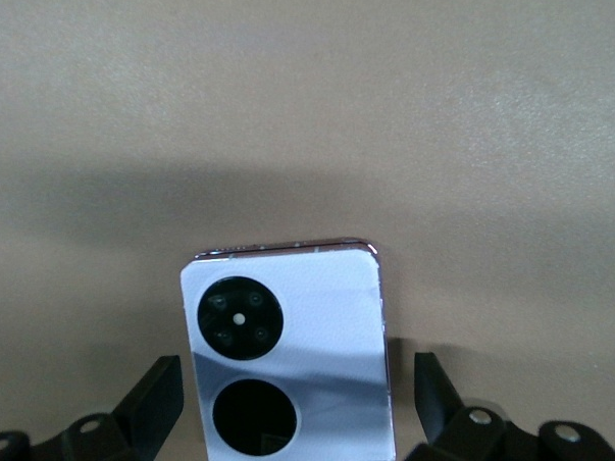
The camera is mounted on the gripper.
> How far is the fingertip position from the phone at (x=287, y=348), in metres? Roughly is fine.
~0.03 metres.
